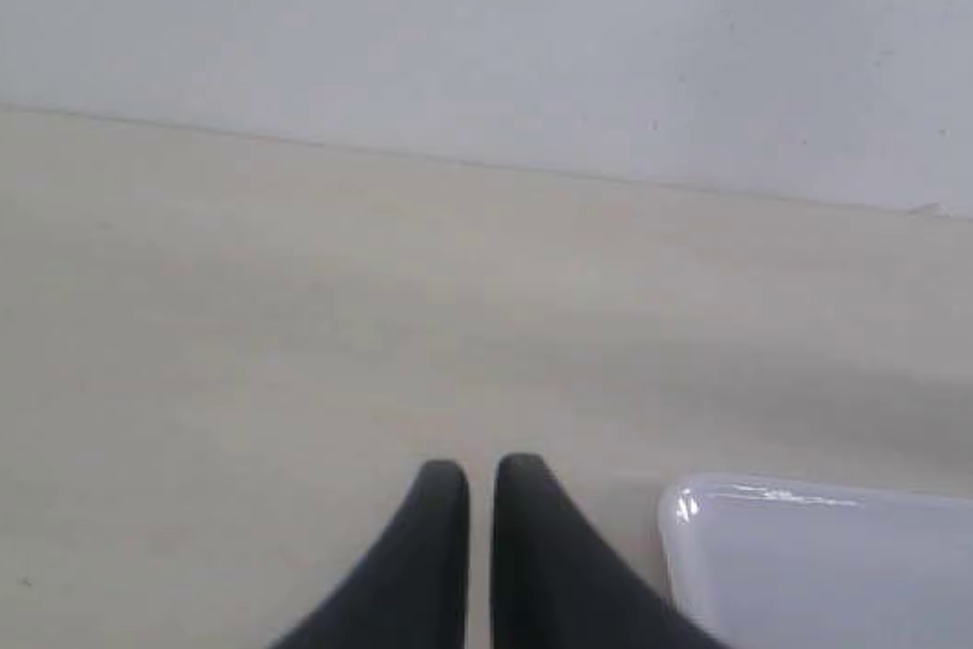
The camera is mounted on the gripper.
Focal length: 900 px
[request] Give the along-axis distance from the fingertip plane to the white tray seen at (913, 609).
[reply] Approx. 19.5 centimetres
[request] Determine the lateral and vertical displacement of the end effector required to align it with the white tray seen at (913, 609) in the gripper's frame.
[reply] 16.8 centimetres right, 15.9 centimetres down
